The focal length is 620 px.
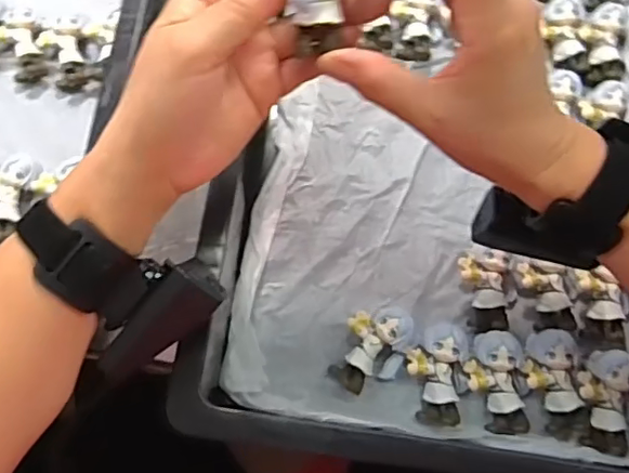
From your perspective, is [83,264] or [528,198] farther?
[528,198]

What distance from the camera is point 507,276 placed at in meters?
0.422

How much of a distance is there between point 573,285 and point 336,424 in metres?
0.181

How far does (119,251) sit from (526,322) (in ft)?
0.903

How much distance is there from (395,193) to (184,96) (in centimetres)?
21.6

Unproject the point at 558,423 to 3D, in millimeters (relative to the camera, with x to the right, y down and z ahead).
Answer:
(149, 115, 394)

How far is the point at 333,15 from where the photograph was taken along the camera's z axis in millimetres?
279

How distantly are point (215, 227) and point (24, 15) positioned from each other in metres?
0.236

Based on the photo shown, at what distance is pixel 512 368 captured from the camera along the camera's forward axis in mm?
391

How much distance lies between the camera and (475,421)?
398 mm

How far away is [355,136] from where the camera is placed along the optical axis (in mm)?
455

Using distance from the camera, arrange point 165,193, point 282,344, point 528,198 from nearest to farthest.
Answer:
point 165,193 → point 528,198 → point 282,344

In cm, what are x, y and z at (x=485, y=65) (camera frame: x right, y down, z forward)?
(7.1, -7.2, 26.8)

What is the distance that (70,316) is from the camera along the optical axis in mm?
272

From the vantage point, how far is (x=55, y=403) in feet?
0.961

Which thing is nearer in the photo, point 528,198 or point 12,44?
point 528,198

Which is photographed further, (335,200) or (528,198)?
(335,200)

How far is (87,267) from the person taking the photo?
0.267 meters

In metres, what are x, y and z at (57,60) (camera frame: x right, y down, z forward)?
(-0.187, -0.129, 0.438)

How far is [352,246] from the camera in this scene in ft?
1.412

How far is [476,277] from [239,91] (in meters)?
0.204

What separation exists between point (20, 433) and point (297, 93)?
0.294 m

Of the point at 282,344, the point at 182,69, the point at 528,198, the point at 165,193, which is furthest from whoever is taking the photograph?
the point at 282,344
